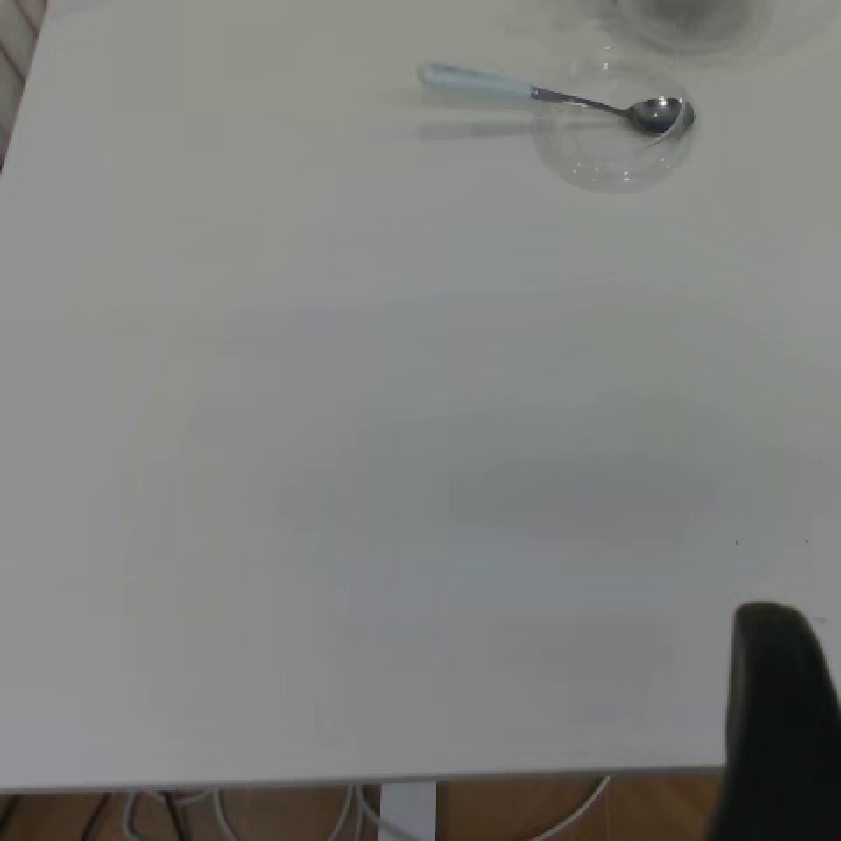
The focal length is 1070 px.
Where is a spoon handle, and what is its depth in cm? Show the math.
Pixel: (449, 77)
Opposite edges: (417, 70), (531, 94)
Span in pixels = √((531 - 417)² + (94 - 70)²) = 116 px
True span ≈ 6.4 cm
Depth = focal length · true span / span in pixels = 1070 · 6.4 / 116 = 59.0 cm
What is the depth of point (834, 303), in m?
0.536
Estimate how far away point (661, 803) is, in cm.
117.2
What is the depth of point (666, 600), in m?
0.471
